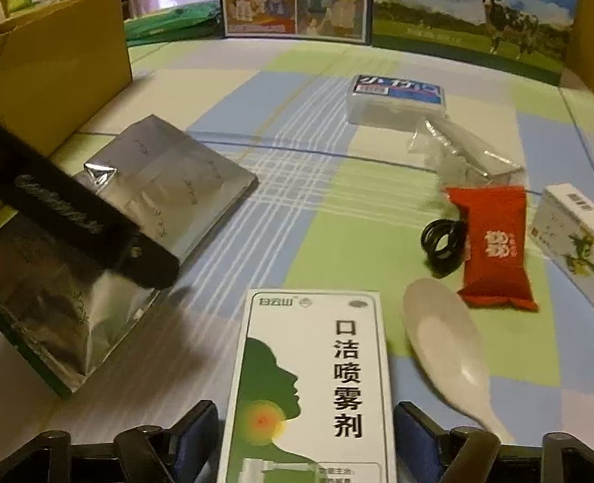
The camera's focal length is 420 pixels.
Q: How far does the spot at pixel x=417, y=37 lie from the point of view of this shot? Round it.
A: 53 cm
Q: Give me the range from the camera to the spot at pixel x=113, y=230. Round it.
A: 14 cm
Q: Is the gap between the camera and the spot at pixel x=375, y=388 smaller than 8.7 cm? True or false?
A: false
Q: Checking: how far is the spot at pixel x=78, y=365 from my camera right now? Round it.
A: 15 cm
Q: What's the camera depth reading for the spot at pixel x=98, y=458? Round it.
A: 8 cm
Q: Please report the distance between the lens and the spot at pixel x=290, y=442. Round it.
A: 11 cm
